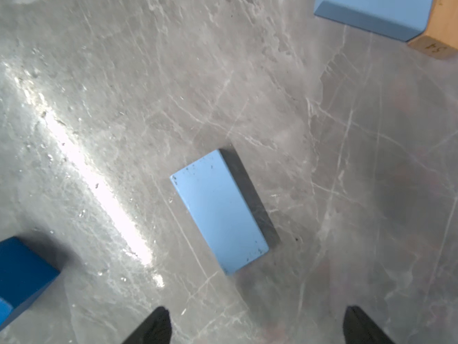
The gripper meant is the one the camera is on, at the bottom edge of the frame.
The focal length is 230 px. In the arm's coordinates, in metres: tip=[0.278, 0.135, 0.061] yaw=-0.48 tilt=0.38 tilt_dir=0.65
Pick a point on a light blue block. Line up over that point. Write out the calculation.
Light blue block: at (388, 10)
Going straight down, the gripper lands at: (238, 266)
Offset right in the picture ≈ 0.077 m
Offset up in the picture ≈ 0.135 m
Picture right, in the arm's axes = (cos(yaw), sin(yaw)) = (cos(-0.48), sin(-0.48)) = (0.887, -0.462)
Picture up, in the arm's axes = (-sin(yaw), cos(yaw)) = (0.462, 0.887)
Move = offset right · picture right + offset up · picture up = 0.077 · (0.887, -0.462) + 0.135 · (0.462, 0.887) = (0.131, 0.084) m
Goal = tip + move = (0.278, 0.135) + (0.131, 0.084) = (0.409, 0.219) m
Distance to move = √(0.131² + 0.084²) = 0.156 m
Lined up before moving (within 0.02 m)? 0.156 ≥ 0.02, so no
